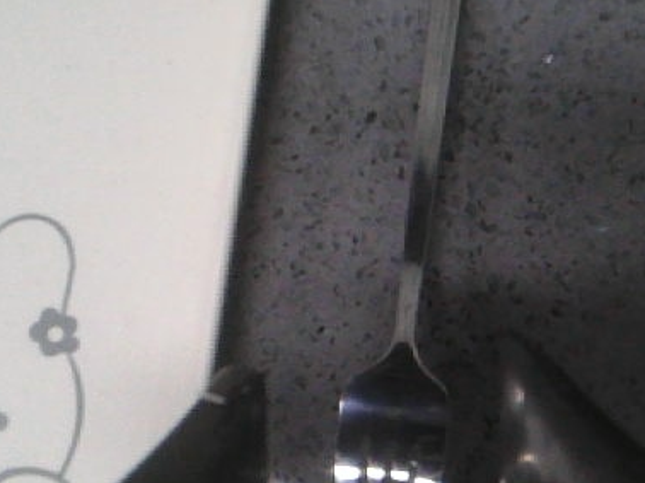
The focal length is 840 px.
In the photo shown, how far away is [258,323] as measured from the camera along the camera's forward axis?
0.668 feet

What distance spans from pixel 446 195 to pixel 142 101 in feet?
0.259

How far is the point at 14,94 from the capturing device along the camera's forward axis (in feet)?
0.706

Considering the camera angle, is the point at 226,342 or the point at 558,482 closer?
the point at 558,482

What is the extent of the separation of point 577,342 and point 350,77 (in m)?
0.084

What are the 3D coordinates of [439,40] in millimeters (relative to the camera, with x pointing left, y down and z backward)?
(-29, -50, -205)

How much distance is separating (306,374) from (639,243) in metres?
0.085

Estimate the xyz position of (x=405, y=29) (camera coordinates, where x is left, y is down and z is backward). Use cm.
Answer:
(-2.1, -5.3, -20.7)

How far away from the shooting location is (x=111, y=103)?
0.212 metres

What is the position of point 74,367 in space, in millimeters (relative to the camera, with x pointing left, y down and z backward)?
(58, 30, -206)

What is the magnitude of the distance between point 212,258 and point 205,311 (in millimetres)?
13

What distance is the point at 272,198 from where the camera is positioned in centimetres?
20.7

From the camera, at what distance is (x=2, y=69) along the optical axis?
21.6 centimetres

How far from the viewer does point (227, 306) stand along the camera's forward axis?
0.205m

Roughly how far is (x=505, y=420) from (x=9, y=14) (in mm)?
169

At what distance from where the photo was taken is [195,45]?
0.211 meters

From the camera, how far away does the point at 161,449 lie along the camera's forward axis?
9.3 cm

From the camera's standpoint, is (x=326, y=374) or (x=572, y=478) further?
(x=326, y=374)

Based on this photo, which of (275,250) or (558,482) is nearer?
(558,482)

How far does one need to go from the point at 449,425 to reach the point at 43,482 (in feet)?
0.312

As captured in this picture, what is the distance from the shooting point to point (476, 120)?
0.666ft
